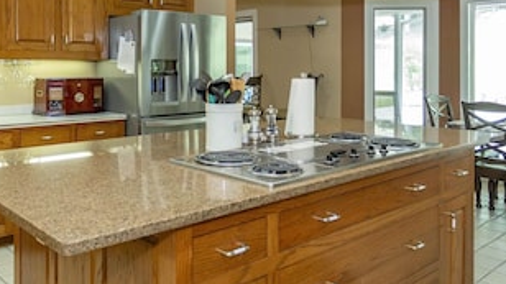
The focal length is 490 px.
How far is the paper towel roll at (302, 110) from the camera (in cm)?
249.4
